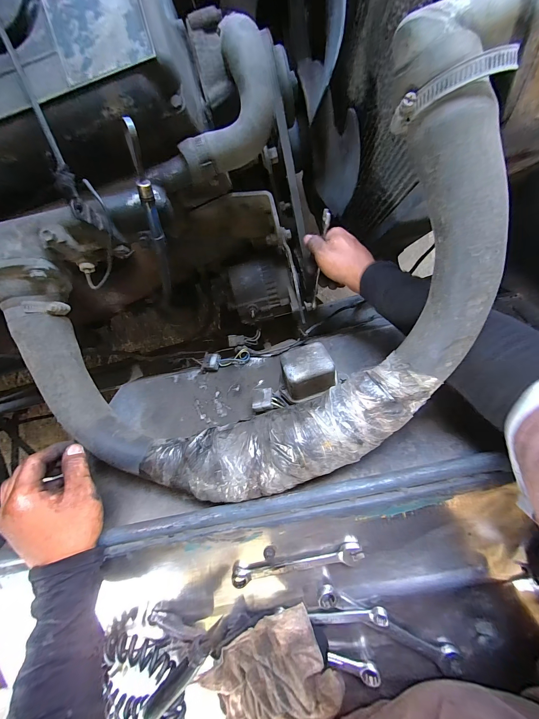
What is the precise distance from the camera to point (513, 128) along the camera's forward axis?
0.202m

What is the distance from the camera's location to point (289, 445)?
0.273 meters

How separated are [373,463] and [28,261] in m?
0.458

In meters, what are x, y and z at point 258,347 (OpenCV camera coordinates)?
(-0.022, -0.025, 0.557)

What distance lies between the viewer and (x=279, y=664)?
0.288 meters

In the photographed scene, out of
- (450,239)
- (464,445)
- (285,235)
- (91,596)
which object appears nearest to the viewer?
(450,239)

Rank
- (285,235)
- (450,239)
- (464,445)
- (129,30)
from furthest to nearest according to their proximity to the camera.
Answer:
(285,235), (464,445), (129,30), (450,239)

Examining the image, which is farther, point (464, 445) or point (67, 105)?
point (464, 445)

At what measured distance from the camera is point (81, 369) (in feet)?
1.121

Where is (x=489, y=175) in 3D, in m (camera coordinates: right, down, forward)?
(0.147, -0.123, 0.178)

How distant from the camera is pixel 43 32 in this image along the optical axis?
0.775 ft

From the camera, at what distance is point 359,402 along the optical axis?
0.877 ft

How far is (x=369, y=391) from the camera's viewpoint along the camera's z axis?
0.874 feet

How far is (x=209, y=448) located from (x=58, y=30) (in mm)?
412

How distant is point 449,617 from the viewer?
11.46 inches

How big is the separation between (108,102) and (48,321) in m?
0.232

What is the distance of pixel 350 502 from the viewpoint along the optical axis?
28.2 cm

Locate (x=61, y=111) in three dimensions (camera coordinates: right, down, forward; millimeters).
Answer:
(-194, -231, 248)

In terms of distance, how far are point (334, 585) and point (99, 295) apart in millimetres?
506

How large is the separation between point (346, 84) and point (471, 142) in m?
0.412

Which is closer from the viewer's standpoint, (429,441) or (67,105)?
(67,105)

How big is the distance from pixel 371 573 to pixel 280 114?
0.580 metres
